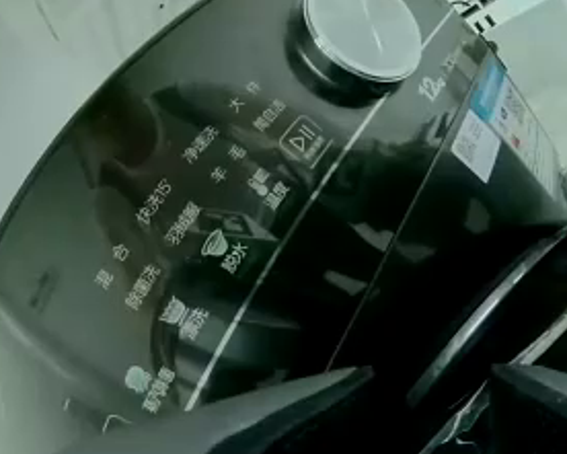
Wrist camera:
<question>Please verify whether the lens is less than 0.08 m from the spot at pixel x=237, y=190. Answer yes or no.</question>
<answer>no</answer>
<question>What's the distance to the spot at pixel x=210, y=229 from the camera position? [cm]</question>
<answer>12.2 cm</answer>
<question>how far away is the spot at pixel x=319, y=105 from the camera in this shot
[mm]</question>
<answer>137 mm</answer>
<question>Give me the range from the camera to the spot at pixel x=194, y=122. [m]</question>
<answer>0.124 m</answer>
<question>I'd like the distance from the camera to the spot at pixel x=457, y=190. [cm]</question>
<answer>14.9 cm</answer>
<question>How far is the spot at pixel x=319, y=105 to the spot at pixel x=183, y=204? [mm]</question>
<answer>69 mm</answer>
